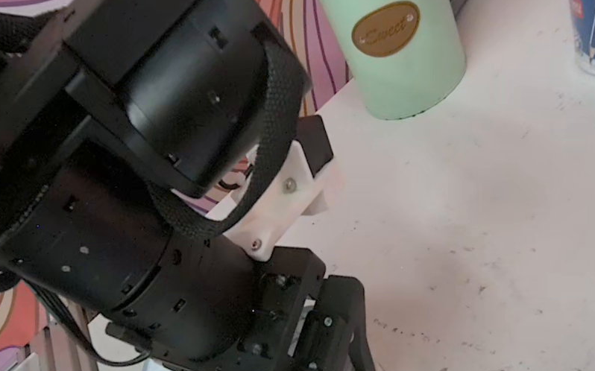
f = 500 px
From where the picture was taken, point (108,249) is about 17.9 centimeters away.
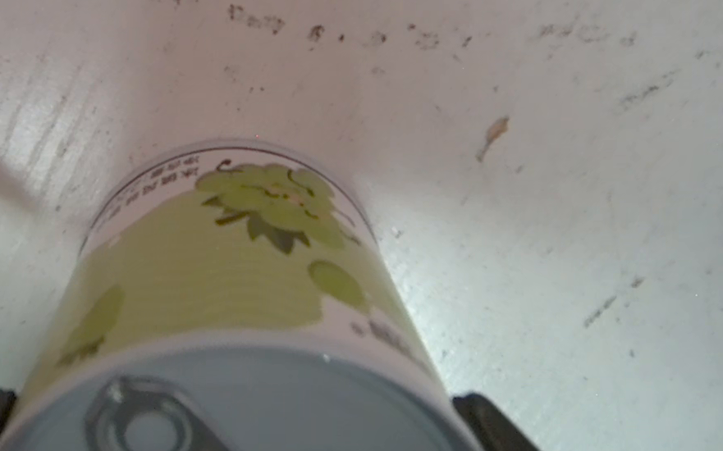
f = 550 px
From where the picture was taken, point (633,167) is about 14.7 centimeters away.
